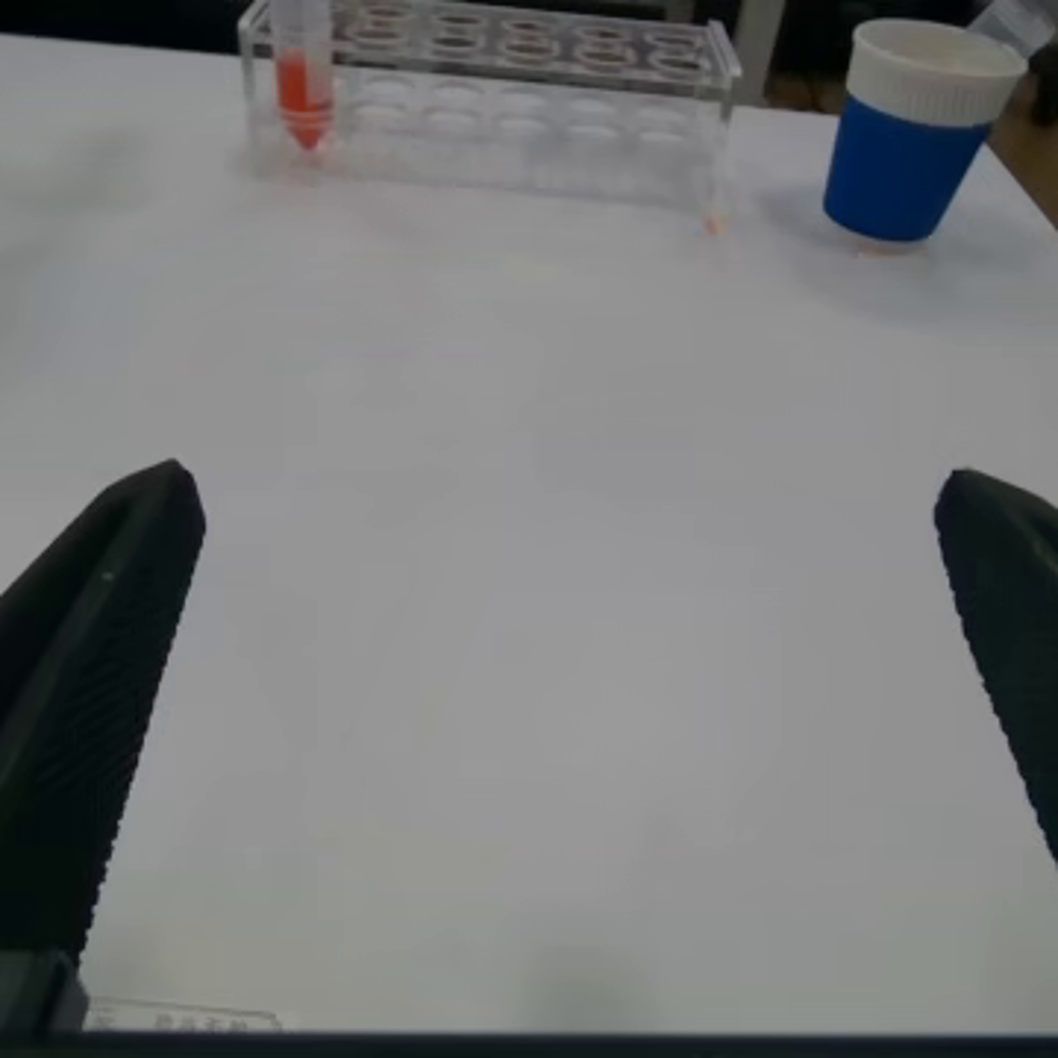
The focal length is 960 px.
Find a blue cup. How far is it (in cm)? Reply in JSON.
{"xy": [933, 74], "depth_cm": 41.5}
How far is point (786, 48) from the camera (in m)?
2.828
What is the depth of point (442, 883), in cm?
22.9
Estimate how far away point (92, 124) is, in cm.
52.5
